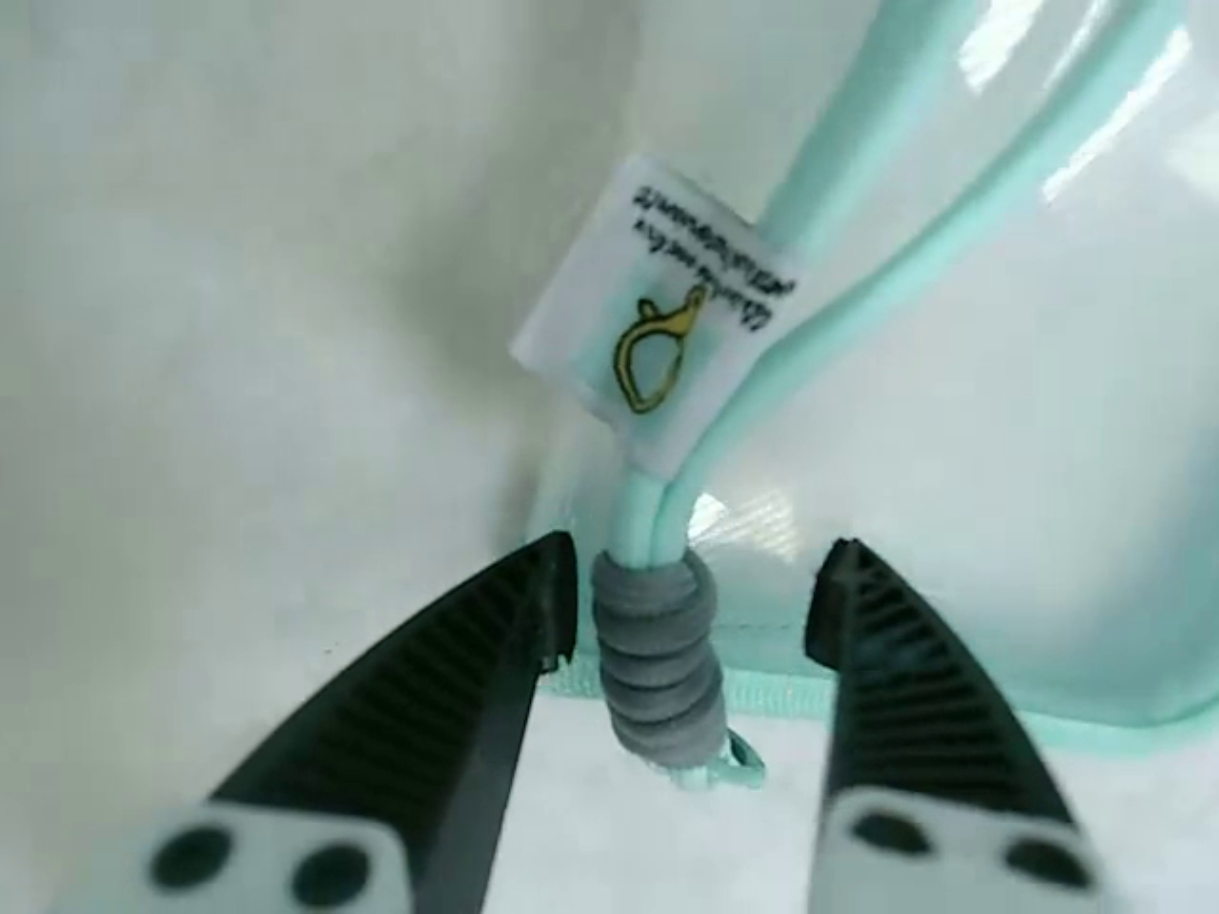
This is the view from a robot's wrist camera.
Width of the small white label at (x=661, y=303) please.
Maybe 2.7 centimetres.

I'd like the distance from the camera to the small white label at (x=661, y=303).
The camera is 10.9 centimetres from the small white label at (x=661, y=303).

